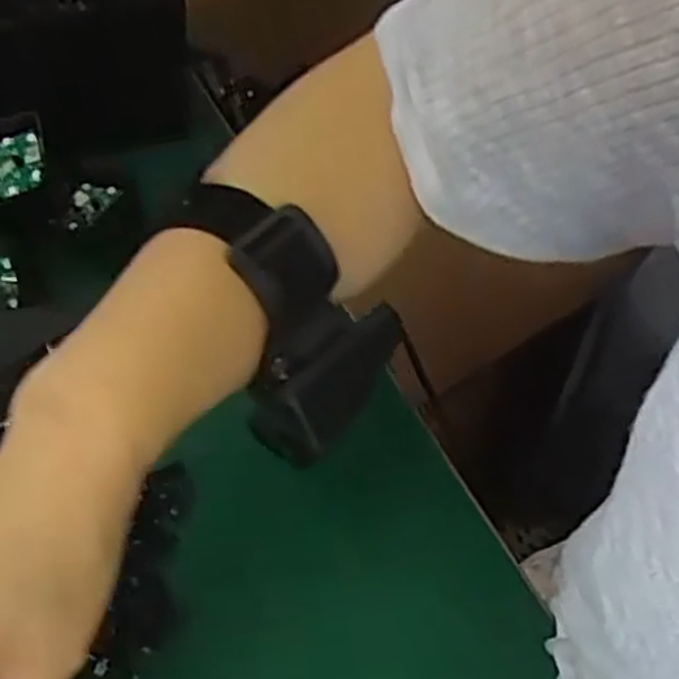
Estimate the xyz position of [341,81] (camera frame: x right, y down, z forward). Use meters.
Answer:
(0.000, -0.097, 0.346)

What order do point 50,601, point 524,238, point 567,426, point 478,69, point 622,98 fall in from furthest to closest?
point 567,426 > point 524,238 > point 478,69 > point 622,98 > point 50,601

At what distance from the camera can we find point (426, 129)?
1.032 feet

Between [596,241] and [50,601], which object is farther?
[596,241]

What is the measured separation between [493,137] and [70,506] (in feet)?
0.600

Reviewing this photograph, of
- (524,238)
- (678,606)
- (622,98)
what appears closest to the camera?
(678,606)

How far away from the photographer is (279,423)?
12.26 inches

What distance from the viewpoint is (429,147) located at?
1.040ft

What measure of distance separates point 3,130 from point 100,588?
10.18 inches

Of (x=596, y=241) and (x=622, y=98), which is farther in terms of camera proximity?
(x=596, y=241)

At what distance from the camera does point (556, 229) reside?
33.5cm

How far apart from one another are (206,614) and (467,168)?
7.60 inches

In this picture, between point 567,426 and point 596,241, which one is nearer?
point 596,241

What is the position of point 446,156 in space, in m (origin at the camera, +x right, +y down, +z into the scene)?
(0.036, -0.062, 0.316)

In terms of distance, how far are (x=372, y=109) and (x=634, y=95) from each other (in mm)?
111

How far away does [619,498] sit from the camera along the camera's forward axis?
9.11 inches

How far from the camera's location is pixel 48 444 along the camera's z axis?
0.256 meters

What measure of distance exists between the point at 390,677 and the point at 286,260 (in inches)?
6.32

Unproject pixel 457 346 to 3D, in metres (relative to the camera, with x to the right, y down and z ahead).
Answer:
(0.098, 0.008, 0.761)

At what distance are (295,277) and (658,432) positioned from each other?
135mm

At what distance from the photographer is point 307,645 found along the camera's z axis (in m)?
0.332

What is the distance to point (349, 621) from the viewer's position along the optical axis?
34.1 centimetres

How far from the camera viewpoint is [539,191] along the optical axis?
0.316 meters
